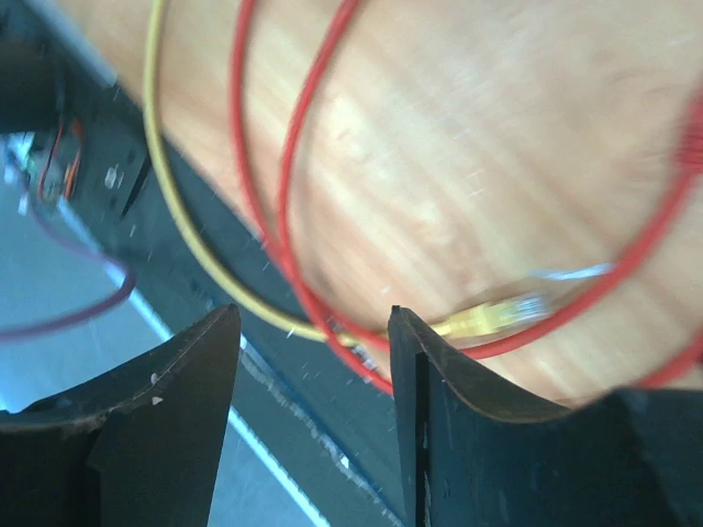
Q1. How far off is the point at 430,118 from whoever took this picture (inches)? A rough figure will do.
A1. 8 inches

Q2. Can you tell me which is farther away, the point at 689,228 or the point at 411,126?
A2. The point at 411,126

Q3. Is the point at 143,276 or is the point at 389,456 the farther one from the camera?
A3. The point at 143,276

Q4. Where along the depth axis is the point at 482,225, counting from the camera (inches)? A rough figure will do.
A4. 8 inches

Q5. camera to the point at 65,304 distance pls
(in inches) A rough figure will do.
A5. 16 inches

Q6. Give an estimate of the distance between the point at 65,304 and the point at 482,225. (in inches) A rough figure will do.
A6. 14 inches

